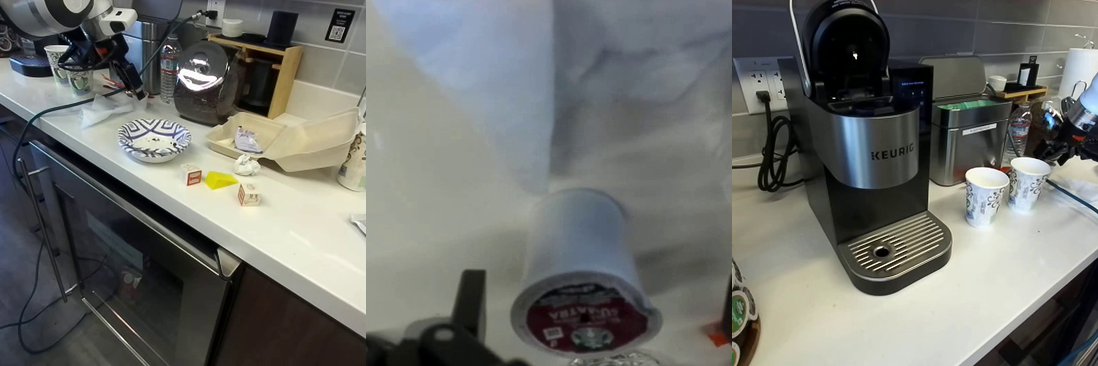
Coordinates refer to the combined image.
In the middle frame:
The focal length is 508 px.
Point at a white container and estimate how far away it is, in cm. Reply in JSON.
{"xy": [579, 241], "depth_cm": 17.0}
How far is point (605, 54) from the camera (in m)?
0.150
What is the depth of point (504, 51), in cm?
13.7
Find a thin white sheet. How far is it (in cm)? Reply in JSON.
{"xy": [486, 68], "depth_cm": 13.8}
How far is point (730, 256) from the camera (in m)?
0.219
